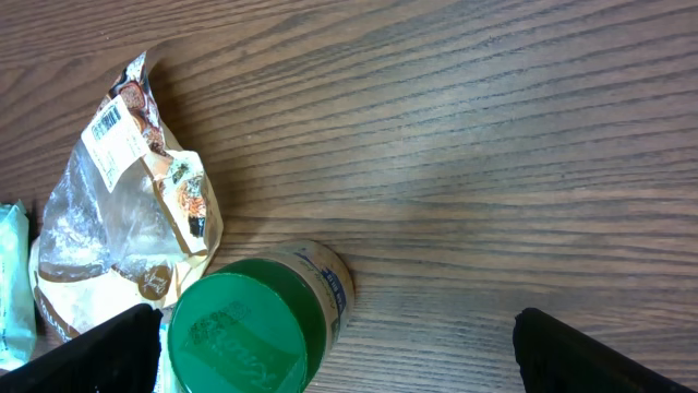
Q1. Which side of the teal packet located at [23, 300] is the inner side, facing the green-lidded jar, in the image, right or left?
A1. right

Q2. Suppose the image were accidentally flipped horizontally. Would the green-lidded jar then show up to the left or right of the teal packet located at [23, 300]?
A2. left

